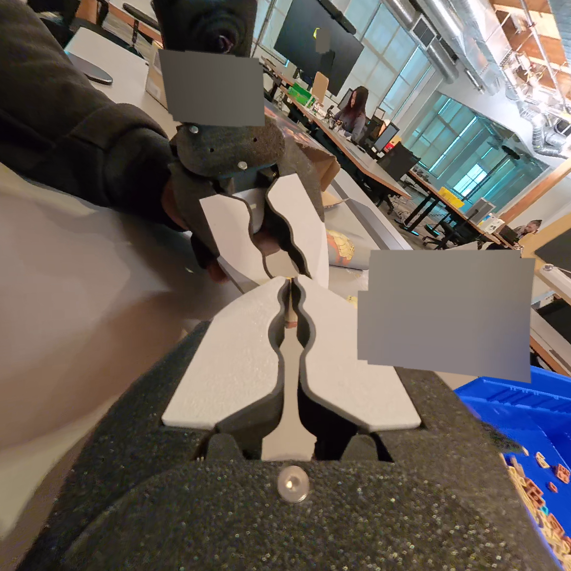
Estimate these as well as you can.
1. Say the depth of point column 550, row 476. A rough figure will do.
12in.
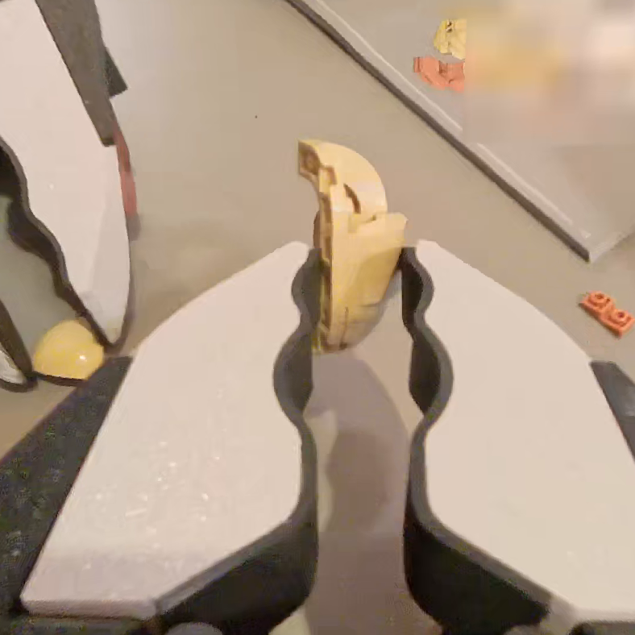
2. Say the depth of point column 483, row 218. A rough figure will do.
9in.
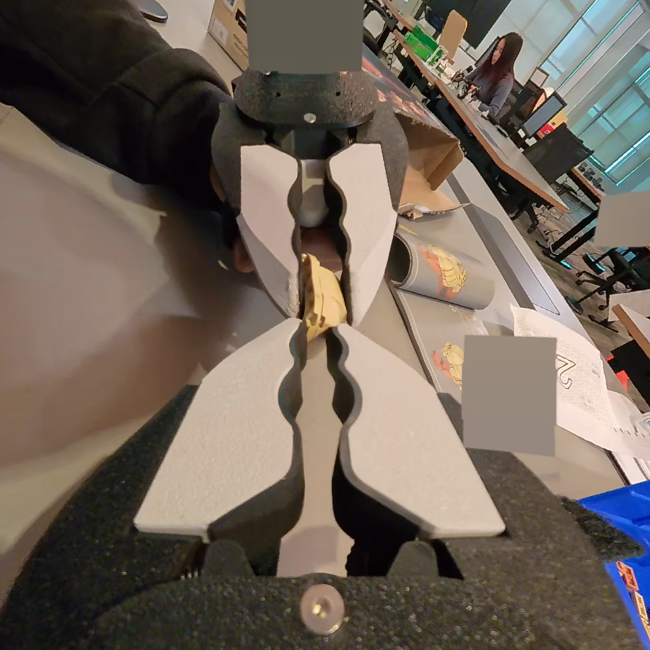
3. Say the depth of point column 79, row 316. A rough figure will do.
7in.
